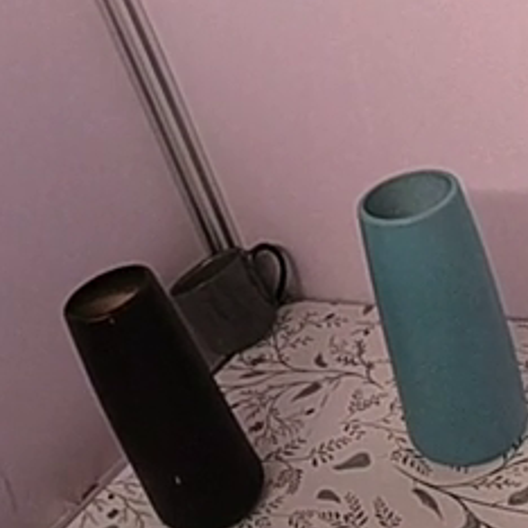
- To approach the dark mug from the side away from the teal vase @ x=443, y=317, do I come in from the right or left, in the camera view?
- Left.
- Placing a thin print of this photo face up on a lightbox and looking down, which side would the teal vase @ x=443, y=317 appear on: left or right?
- Right.
- Is `depth(the dark mug) - depth(the teal vase @ x=443, y=317)` negative or positive?
- Positive.
- If you rotated this photo by 180 degrees, would the black vase @ x=190, y=454 be the higher of the two, compared with the teal vase @ x=443, y=317?
- Yes.
